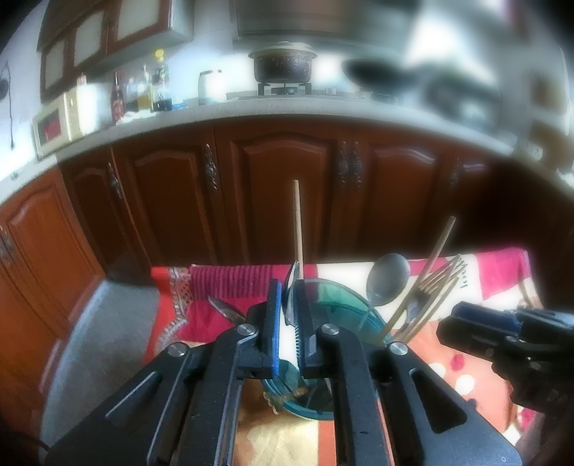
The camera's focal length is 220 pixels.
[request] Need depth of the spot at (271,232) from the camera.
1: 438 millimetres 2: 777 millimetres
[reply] 2
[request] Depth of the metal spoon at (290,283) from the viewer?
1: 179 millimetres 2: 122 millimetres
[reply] 2
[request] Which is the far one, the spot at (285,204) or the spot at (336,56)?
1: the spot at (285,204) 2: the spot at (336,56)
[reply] 2
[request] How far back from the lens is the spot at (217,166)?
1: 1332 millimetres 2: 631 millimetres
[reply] 2
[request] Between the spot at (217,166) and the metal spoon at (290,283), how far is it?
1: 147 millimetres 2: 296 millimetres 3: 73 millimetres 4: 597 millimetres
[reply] 4
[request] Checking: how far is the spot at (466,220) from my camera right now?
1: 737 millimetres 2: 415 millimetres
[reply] 1
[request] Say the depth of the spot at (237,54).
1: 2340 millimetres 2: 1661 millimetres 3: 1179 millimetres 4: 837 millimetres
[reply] 4
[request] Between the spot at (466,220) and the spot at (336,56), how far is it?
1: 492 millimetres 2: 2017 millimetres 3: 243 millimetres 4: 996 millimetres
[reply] 4
